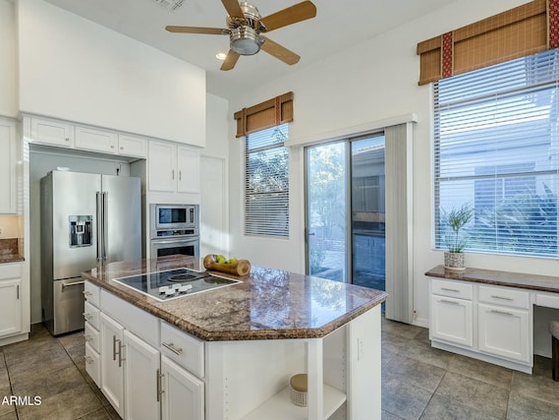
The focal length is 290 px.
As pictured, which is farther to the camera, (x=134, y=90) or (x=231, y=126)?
(x=231, y=126)

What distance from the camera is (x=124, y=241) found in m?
3.59

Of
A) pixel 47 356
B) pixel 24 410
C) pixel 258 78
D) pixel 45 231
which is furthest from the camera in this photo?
pixel 258 78

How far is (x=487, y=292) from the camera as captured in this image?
7.92 ft

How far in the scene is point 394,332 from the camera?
3.12 metres

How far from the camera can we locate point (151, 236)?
390cm

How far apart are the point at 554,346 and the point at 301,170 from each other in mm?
3310

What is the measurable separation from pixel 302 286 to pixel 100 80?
11.1 feet

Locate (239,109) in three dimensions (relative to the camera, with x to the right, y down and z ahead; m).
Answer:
(-0.74, -1.85, 5.42)

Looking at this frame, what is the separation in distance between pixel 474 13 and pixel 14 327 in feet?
18.3

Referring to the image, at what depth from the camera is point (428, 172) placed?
3.21 metres

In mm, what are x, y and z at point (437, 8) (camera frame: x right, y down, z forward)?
(1700, -2161, 3117)

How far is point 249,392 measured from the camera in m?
1.31

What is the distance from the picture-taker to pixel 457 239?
3042mm

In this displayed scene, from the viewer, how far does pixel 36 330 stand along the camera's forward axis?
3.34m

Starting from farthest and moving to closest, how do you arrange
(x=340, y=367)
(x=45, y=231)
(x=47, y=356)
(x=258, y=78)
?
(x=258, y=78) > (x=45, y=231) > (x=47, y=356) > (x=340, y=367)

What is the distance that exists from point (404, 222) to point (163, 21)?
357 centimetres

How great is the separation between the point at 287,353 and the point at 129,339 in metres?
0.89

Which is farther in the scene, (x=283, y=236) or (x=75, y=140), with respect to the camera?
(x=283, y=236)

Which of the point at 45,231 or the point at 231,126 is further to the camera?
the point at 231,126

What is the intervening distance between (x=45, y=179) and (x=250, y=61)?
2.96 m

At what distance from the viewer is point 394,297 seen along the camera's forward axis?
341cm

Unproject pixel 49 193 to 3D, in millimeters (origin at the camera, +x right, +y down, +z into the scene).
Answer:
(-2436, -177, 3161)
